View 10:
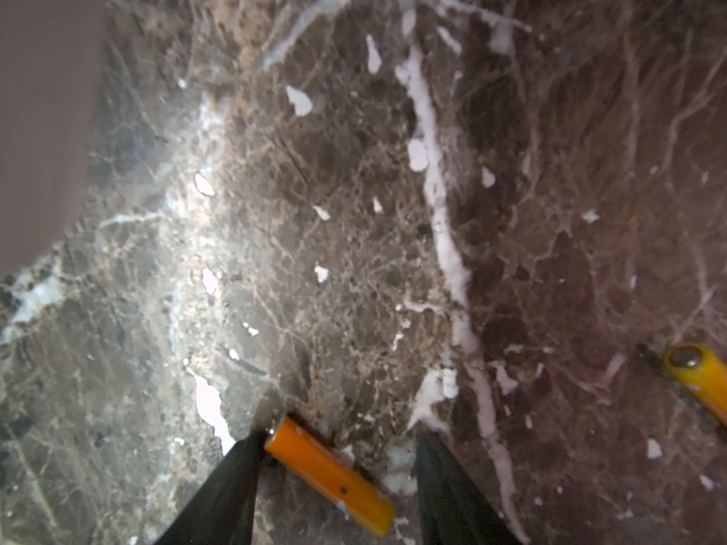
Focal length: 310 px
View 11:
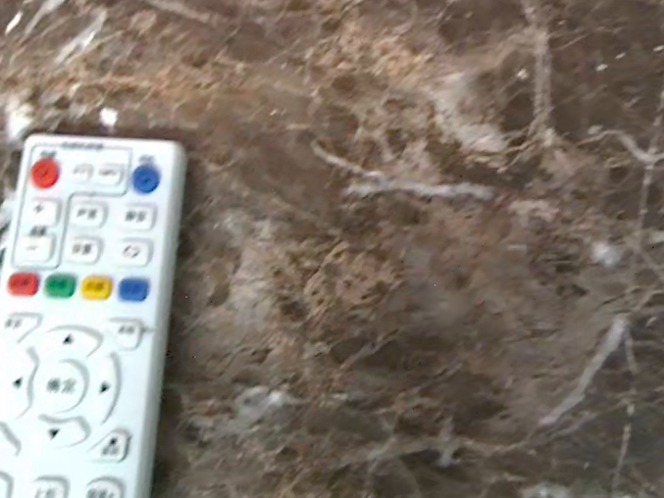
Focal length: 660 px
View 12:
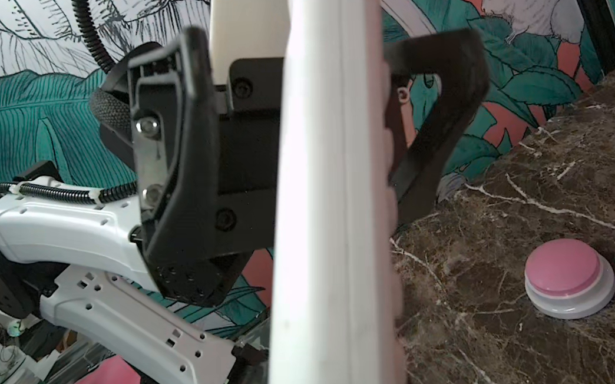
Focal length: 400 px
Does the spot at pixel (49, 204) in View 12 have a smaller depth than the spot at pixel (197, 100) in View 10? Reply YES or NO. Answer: NO.
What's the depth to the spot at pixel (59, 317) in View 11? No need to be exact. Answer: 189 millimeters.
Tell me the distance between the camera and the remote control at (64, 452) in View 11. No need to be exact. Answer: 179 millimeters.
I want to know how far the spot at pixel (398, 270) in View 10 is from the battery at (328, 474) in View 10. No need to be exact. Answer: 60 millimeters.
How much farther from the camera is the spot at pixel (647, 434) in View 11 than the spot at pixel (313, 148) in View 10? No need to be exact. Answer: 116 millimeters.
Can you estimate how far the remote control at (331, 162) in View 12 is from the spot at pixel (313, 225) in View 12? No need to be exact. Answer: 10 millimeters.
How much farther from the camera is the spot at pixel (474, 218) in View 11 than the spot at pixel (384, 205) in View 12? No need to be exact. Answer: 154 millimeters.
